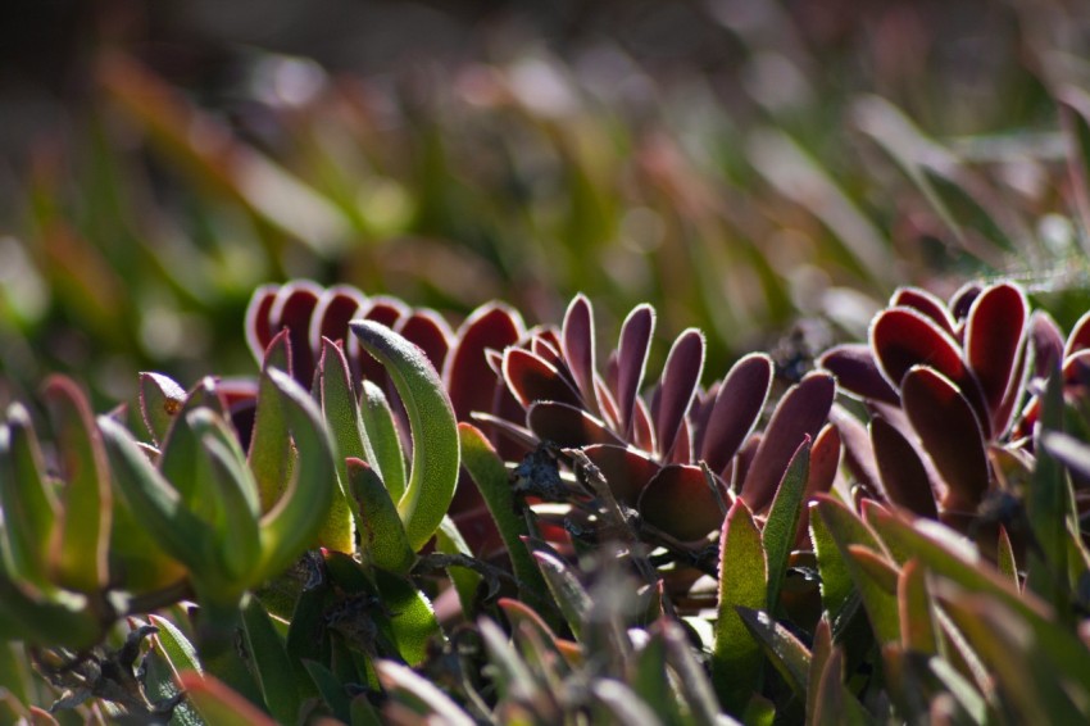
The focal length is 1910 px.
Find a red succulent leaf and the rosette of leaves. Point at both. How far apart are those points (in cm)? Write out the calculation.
Red succulent leaf: at (948, 435), depth: about 41.0 cm
Rosette of leaves: at (947, 398), depth: about 40.5 cm
Difference across the image: about 0.8 cm
Depth difference = 41.0 - 40.5 = 0.5 cm
Distance = sqrt(difference across the image^2 + depth difference^2) = sqrt(0.8^2 + 0.5^2) = 0.9 cm
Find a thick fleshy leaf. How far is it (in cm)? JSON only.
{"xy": [421, 426], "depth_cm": 39.7}
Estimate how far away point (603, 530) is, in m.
0.410
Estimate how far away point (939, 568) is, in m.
0.347
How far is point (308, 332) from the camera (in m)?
0.473
